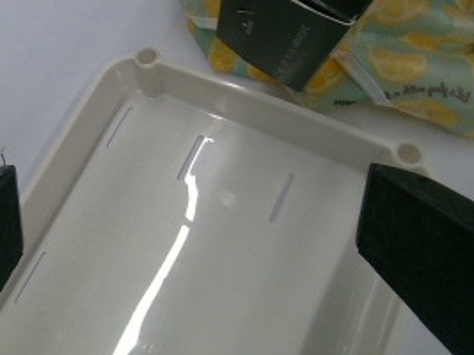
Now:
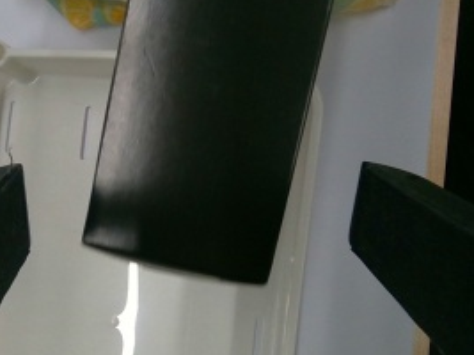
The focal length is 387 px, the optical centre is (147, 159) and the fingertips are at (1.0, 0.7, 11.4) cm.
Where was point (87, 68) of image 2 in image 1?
[216, 100]
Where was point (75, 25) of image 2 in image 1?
[214, 66]
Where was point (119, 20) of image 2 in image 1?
[259, 77]
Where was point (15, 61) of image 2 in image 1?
[160, 69]
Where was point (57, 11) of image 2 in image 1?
[201, 50]
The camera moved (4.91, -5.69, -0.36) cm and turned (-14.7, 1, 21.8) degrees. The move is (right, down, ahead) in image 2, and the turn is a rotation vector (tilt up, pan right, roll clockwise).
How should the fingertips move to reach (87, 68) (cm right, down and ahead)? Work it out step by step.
Same point in image 1: (216, 100)
Lens distortion: small
With the camera's turn undone = (216, 100) rotated by (14.7, -1, -21.8) degrees = (166, -28)
Shift in y = -28 - 68 = -96 px
Pixels from centre = -28 - 159 = -187 px
Depth = (focal length · move down - pixels from centre · move ahead) / shift = (387 · (-5.69) - (-187) · (-0.36)) / (-96) = (-2202.03 - 67.32) / (-96) = -2269.35 / (-96) = 23.6 cm
Right of the camera = (x - centre x) · depth / focal length = (87 - 147) · 23.6 / 387 = -3.7 cm
Down from the camera = (y - centre y) · depth / focal length = (68 - 159) · 23.6 / 387 = -5.5 cm
From the fingertips = (right, down, depth) - fingertips = (-3.7, -5.5, 23.6) - (1.0, 0.7, 11.4) = (-4.7, -6.2, 12.2) cm
Would closing now pinch that exact spot? no
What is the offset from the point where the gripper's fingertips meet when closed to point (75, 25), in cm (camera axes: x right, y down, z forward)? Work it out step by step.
Same point in image 1: (214, 66)
Lens distortion: small
With the camera's turn undone = (214, 66) rotated by (14.7, -1, -21.8) degrees = (151, -66)
Shift in y = -66 - 25 = -91 px
Pixels from centre = -66 - 159 = -225 px
Depth = (focal length · move down - pixels from centre · move ahead) / shift = (387 · (-5.69) - (-225) · (-0.36)) / (-91) = (-2202.03 - 81) / (-91) = -2283.03 / (-91) = 25.1 cm
Right of the camera = (x - centre x) · depth / focal length = (75 - 147) · 25.1 / 387 = -4.7 cm
Down from the camera = (y - centre y) · depth / focal length = (25 - 159) · 25.1 / 387 = -8.7 cm
From the fingertips = (right, down, depth) - fingertips = (-4.7, -8.7, 25.1) - (1.0, 0.7, 11.4) = (-5.7, -9.4, 13.7) cm
Would closing now pinch that exact spot? no
